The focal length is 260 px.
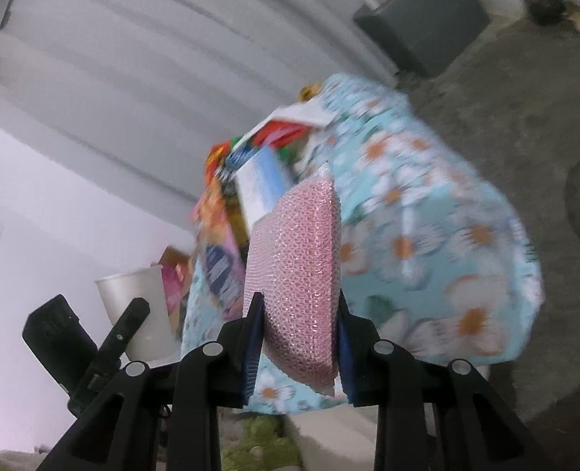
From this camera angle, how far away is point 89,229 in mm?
1221

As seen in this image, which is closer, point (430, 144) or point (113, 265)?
point (430, 144)

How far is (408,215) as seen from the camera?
206 mm

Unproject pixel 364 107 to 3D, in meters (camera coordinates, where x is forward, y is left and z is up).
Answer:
(0.340, -0.107, 0.186)

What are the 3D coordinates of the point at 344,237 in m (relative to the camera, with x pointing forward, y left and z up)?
(0.259, -0.054, -0.002)

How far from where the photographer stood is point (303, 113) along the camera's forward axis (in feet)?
1.165

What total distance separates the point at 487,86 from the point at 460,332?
103.5cm

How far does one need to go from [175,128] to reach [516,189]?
1.453 meters

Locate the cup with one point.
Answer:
[158, 295]

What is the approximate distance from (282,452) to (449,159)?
37.0 cm

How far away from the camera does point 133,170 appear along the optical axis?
4.305 ft

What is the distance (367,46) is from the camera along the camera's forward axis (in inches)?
39.19

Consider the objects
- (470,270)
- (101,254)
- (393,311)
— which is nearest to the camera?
(470,270)

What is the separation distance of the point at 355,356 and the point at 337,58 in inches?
51.66

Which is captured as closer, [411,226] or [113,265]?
[411,226]

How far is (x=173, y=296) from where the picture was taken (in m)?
1.286

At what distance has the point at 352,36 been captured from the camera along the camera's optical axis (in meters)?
0.950

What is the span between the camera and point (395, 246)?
0.205m

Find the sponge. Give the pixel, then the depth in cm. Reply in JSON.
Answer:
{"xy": [299, 278], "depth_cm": 9.6}

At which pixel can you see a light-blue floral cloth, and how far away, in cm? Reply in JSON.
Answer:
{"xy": [448, 253], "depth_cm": 16.4}
